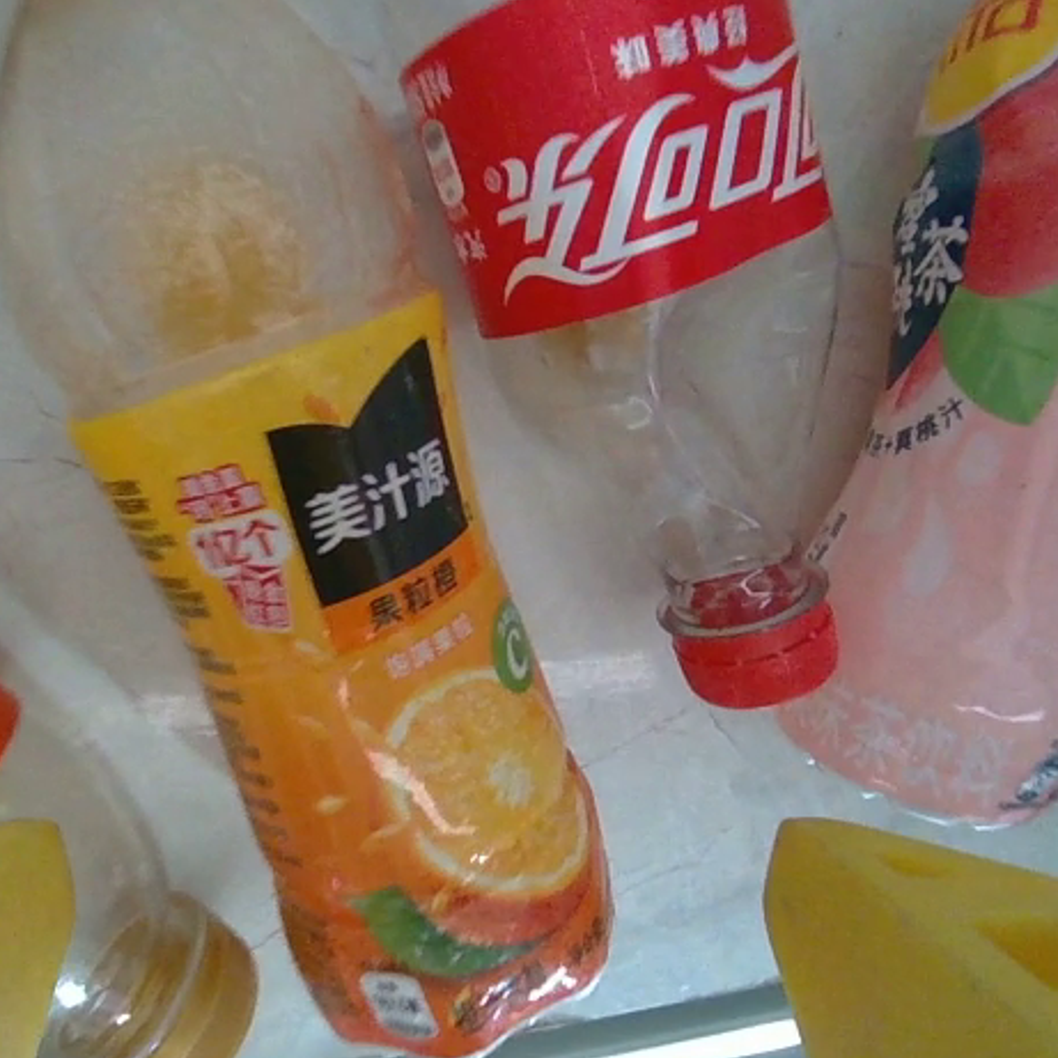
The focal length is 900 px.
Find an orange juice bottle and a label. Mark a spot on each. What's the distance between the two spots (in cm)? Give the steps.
Orange juice bottle: pixel (203, 235), depth ≈ 11.7 cm
Label: pixel (616, 122), depth ≈ 12.4 cm
Offset across the image ≈ 5.8 cm
Depth offset = 12.4 − 11.7 = 0.7 cm
Distance = √(offset across the image² + depth offset²) = √(5.8² + 0.7²) = 5.8 cm
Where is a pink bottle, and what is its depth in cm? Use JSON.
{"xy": [971, 547], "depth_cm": 16.6}
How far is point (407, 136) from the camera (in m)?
0.174
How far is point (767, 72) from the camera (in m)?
0.131
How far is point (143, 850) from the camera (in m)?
0.189
